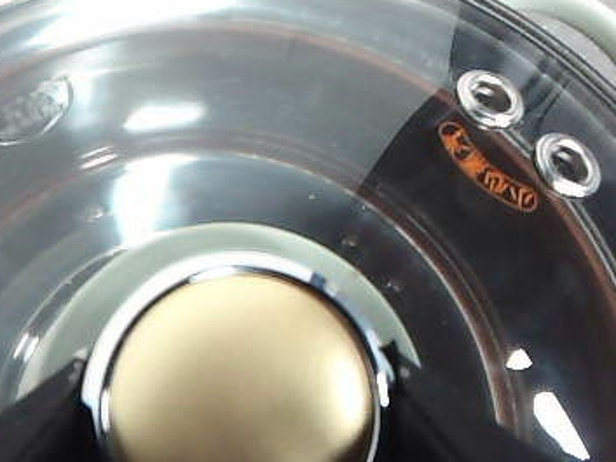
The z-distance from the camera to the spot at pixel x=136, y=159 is 0.216 metres.
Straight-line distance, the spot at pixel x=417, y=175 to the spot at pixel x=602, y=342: 0.063 metres.
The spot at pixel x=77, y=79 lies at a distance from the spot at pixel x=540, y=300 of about 0.135 metres.
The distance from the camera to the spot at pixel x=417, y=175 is 0.223 metres.
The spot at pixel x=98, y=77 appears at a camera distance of 0.204 metres.
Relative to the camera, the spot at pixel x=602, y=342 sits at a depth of 0.209 metres.
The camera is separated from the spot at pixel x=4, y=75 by 0.194 metres.
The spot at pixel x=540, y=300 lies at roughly 0.218 metres from the camera.
